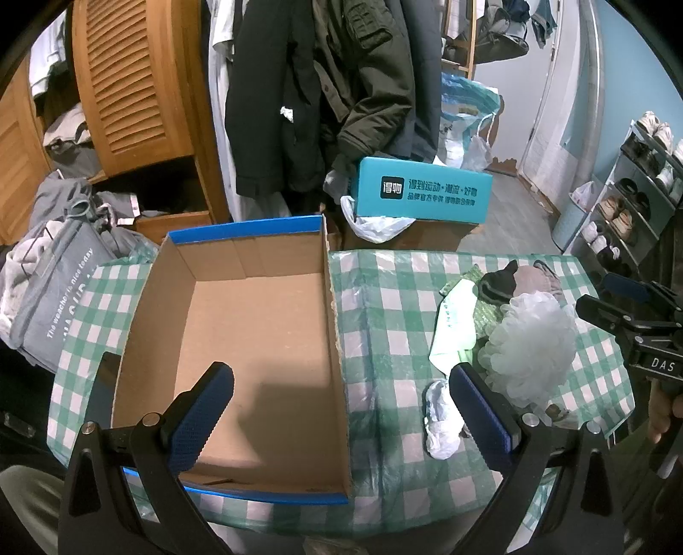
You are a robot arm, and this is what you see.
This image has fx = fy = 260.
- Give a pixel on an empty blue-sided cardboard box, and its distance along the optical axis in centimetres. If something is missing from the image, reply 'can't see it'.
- (x=256, y=342), 33.3 cm
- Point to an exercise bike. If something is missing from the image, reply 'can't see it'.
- can't see it
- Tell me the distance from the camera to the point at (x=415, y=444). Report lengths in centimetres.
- The point at (x=415, y=444) sits about 25.1 cm away.
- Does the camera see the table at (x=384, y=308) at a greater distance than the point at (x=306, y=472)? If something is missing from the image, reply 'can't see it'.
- yes
